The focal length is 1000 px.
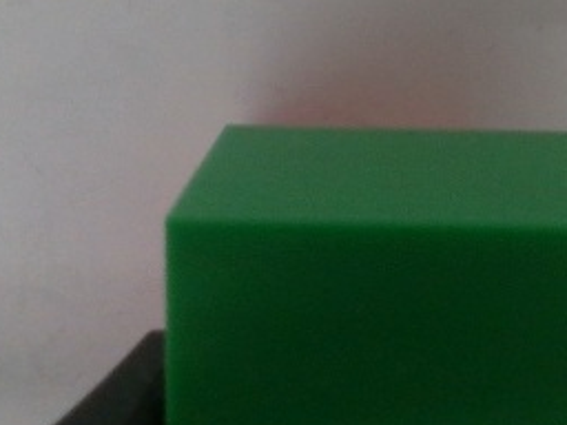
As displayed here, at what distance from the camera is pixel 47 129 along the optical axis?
203 mm

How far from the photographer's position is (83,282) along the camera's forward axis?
0.207 meters

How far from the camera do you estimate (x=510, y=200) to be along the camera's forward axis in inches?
4.54

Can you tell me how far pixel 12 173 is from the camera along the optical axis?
20.4cm

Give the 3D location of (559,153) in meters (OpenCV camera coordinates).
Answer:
(0.045, -0.010, 0.161)

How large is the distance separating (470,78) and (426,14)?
0.015 meters

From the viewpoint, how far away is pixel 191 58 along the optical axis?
0.652 ft

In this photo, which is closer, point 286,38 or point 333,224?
point 333,224

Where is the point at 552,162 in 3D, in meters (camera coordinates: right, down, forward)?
(0.040, -0.007, 0.148)

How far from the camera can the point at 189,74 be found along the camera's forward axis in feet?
0.654

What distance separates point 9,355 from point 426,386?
13.1 centimetres

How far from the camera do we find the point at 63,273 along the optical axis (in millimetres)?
207

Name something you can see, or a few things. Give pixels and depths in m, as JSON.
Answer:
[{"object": "green cube", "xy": [439, 333], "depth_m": 0.099}]

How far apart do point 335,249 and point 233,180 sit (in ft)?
0.090

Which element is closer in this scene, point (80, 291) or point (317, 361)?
point (317, 361)

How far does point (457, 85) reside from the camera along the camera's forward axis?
19.6 cm

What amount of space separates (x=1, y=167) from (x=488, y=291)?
0.432 ft
